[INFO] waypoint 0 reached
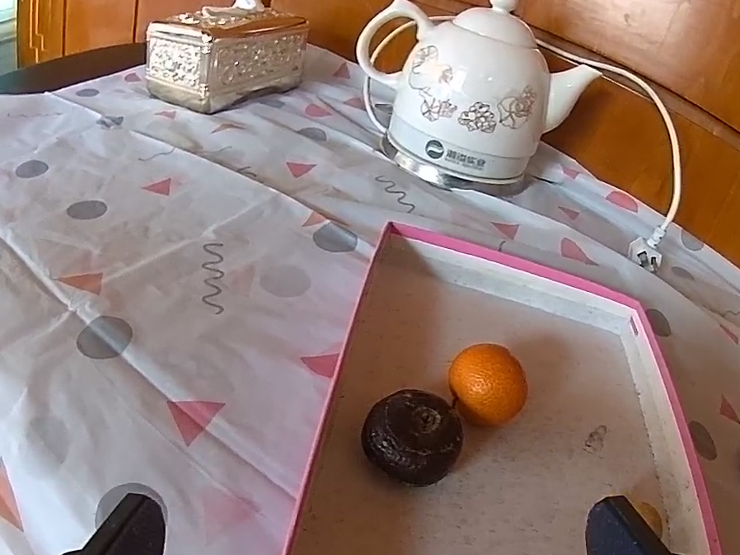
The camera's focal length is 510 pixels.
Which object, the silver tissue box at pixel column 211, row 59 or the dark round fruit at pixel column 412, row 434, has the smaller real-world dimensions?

the dark round fruit

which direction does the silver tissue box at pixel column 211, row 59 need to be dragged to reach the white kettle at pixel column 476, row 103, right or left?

right

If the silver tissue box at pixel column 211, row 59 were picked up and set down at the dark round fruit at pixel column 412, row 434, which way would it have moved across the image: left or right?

right

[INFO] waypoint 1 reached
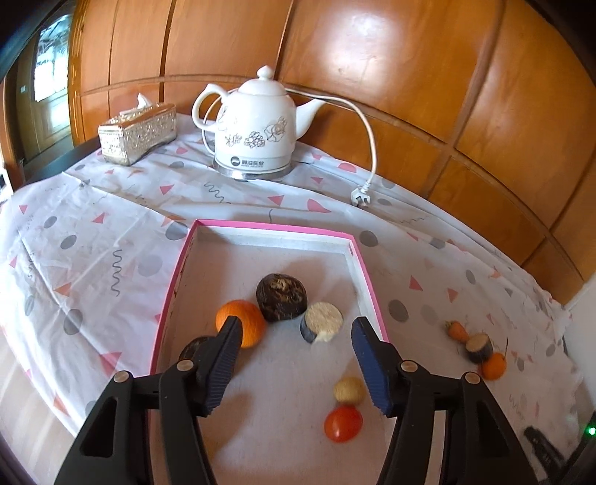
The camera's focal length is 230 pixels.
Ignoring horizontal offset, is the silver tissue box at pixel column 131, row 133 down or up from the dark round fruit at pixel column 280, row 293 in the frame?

up

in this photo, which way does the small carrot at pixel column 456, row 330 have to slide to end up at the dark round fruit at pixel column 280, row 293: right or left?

left

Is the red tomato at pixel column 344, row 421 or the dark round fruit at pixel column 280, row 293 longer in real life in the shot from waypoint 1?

the dark round fruit

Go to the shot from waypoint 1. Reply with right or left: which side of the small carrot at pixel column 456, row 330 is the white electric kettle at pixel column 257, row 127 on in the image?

left

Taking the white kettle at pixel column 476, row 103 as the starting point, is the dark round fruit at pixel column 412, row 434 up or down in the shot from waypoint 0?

down

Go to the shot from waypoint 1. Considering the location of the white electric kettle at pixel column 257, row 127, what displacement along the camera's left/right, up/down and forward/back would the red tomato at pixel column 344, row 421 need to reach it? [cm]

left by 9.3 cm, up by 31.7 cm, forward by 17.3 cm

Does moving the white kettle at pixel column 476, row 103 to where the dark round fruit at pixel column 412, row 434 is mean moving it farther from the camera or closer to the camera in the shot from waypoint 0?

closer

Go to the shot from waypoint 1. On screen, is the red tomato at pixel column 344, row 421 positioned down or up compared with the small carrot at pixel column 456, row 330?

down

